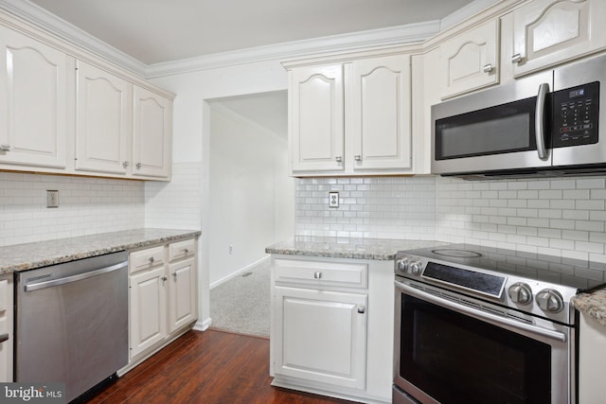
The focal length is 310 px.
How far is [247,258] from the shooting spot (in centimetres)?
492

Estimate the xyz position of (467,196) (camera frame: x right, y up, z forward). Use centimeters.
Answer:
(110, 4, 204)

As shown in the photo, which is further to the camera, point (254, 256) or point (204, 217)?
point (254, 256)

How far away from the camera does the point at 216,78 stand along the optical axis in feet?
9.00

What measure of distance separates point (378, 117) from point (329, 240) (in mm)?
907

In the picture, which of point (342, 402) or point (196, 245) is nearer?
point (342, 402)

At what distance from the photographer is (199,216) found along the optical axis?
275 cm

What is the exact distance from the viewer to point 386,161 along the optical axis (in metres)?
2.00

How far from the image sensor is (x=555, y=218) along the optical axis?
162 centimetres

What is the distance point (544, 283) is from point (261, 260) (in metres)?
4.73

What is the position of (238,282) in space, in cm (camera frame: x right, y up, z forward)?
(-89, -111, 420)

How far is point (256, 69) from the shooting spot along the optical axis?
8.61 feet

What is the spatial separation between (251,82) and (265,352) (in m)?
2.21

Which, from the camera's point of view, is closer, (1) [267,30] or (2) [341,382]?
(2) [341,382]

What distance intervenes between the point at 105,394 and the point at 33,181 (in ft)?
4.75

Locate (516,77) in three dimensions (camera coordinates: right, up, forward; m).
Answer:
(1.02, 0.60, 1.46)

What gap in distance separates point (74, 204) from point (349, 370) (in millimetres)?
2277

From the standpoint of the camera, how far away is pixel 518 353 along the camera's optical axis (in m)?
1.17

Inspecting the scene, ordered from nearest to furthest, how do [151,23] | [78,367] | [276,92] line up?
[78,367] → [151,23] → [276,92]

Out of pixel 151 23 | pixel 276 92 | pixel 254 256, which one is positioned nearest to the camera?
pixel 151 23

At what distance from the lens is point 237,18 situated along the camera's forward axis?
2.14 meters

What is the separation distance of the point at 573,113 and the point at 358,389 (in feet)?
5.61

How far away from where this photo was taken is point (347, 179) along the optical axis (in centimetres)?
239
